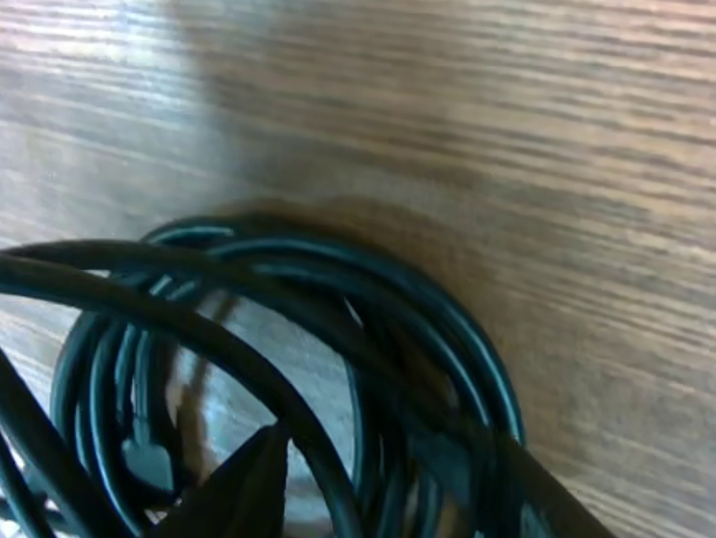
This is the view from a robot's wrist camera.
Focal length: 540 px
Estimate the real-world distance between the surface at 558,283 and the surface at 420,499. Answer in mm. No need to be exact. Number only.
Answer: 61
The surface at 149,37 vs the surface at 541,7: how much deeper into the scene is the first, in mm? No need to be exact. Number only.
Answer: 46
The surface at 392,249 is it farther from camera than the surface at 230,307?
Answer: No
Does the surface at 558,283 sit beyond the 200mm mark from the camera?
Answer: No
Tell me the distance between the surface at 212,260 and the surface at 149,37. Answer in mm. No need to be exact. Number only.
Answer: 77
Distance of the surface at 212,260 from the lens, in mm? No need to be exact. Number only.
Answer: 121
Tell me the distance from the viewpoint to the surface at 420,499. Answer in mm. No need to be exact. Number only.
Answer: 128
